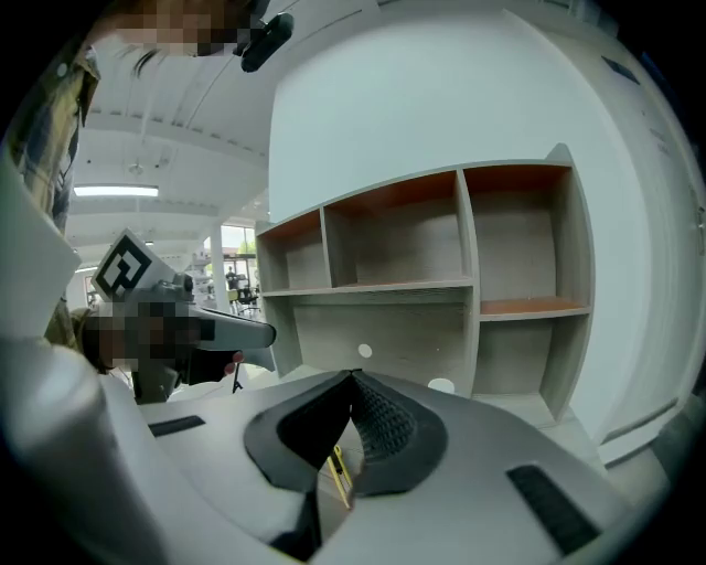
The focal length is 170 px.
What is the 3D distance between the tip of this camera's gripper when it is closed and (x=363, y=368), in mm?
498

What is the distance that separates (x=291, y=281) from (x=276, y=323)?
6.94 inches

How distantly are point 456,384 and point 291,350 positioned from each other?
601mm

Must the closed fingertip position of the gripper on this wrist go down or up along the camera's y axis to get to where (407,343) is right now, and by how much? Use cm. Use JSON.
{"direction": "down", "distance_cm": 11.4}

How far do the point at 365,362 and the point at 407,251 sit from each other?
1.266 ft

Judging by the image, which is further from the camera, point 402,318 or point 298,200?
point 298,200

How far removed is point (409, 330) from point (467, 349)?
163 millimetres

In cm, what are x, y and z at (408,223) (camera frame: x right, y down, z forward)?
(14.8, -16.8, 41.5)

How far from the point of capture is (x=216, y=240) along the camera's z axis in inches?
120.18

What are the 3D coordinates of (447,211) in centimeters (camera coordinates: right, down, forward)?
(23.6, -18.9, 36.3)

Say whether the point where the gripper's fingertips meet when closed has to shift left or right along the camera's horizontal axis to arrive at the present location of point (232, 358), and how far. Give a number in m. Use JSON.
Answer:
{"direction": "left", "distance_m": 0.127}

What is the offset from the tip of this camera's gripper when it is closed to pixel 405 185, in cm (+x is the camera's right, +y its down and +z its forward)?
(11.7, -26.5, 20.4)

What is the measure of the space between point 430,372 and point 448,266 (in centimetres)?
30.8

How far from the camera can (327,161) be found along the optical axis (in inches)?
19.51

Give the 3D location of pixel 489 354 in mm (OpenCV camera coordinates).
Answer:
(356, 179, 345)

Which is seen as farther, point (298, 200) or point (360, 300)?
point (298, 200)

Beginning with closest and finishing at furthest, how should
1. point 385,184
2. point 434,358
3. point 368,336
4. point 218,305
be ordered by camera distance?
point 385,184 < point 434,358 < point 368,336 < point 218,305

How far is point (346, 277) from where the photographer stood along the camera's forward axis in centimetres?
46.2

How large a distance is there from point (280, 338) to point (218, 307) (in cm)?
352.2

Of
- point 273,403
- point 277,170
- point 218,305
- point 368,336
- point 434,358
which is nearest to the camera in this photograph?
point 273,403

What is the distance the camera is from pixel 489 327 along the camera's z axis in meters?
0.34

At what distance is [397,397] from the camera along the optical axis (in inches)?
2.81

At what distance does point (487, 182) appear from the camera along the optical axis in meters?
0.27

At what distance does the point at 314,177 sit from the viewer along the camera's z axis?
1.727 feet

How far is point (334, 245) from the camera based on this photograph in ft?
1.38

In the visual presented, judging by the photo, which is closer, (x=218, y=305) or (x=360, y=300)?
(x=360, y=300)

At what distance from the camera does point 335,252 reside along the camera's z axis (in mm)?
424
